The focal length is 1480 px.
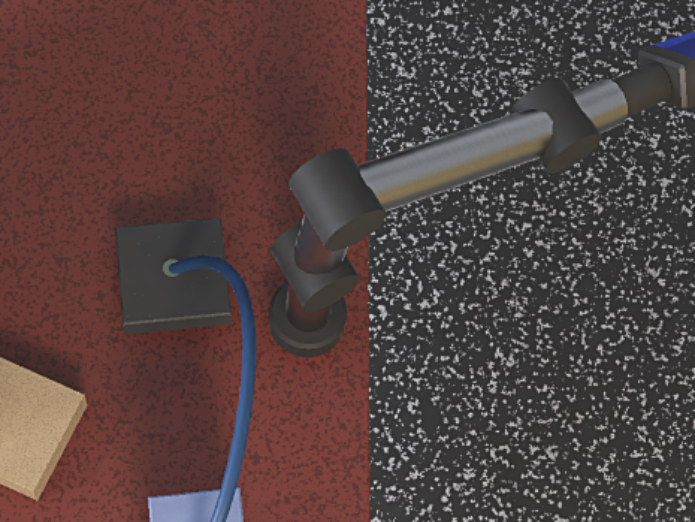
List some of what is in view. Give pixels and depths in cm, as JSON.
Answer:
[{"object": "box", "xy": [12, 425], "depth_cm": 147.5}]

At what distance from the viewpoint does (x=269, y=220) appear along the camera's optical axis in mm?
1626

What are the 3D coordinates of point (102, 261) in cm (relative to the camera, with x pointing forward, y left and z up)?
(159.2, 26.5, 0.0)

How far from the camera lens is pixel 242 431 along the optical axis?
4.303 feet

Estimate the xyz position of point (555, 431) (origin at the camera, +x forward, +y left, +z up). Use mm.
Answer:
(2477, -346, -284)

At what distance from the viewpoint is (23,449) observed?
1466 millimetres

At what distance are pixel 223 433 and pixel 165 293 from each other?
6.21 inches

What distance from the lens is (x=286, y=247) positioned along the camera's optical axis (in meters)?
1.415

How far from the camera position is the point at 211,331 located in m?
1.570

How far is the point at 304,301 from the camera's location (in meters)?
1.410

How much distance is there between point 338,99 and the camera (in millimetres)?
1691

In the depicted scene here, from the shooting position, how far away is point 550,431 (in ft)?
8.126
